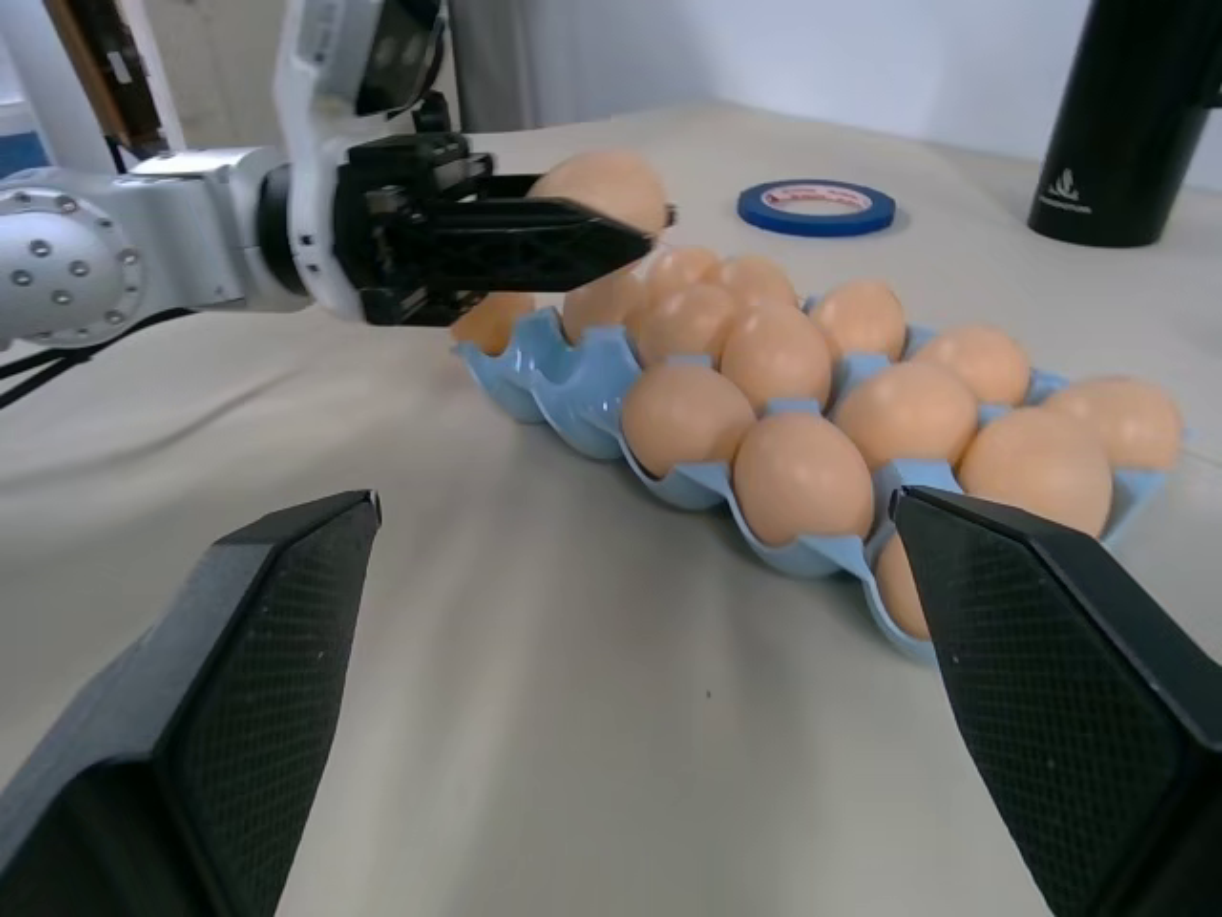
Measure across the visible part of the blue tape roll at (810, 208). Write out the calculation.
Actual size ≈ 11.7 cm
Endpoints: (737, 208), (894, 208)
Apparent size = 894 − 737 = 157 px
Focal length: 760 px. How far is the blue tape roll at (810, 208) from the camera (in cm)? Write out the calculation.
Distance from the camera = focal length × actual size / apparent size = 760 × 11.7 / 157 = 56.6 cm
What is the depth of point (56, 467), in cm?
31.4
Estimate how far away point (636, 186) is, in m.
0.253
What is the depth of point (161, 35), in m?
0.973
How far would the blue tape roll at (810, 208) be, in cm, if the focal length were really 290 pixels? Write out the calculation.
Distance from the camera = focal length × actual size / apparent size = 290 × 11.7 / 157 = 21.6 cm
